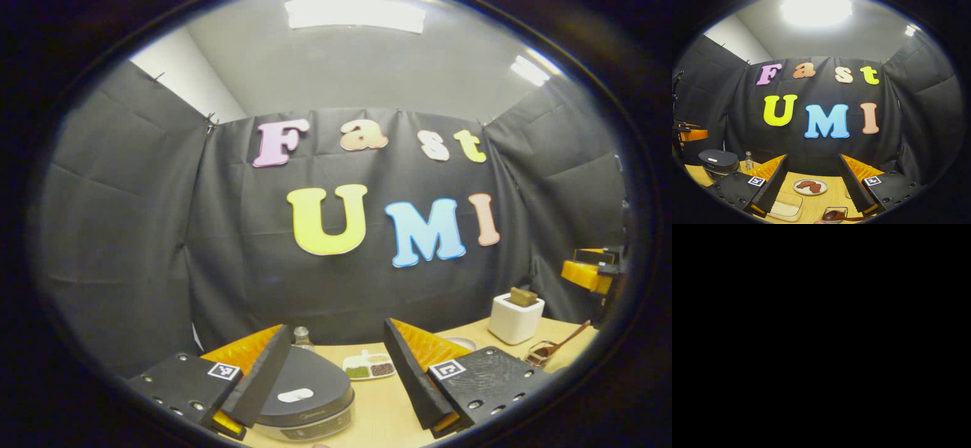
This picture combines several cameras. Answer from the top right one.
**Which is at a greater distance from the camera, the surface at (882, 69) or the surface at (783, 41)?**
I think the surface at (783, 41).

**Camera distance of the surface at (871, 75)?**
Looks like 0.937 m.

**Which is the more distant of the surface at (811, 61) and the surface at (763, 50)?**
The surface at (763, 50), I'd say.

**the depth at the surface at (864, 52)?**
Close to 1.707 m.

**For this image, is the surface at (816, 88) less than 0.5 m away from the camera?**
No

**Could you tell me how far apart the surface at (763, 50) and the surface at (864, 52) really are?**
Best guess: 2.422 m.

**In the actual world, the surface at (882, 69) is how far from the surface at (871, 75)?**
My estimate is 0.271 m.

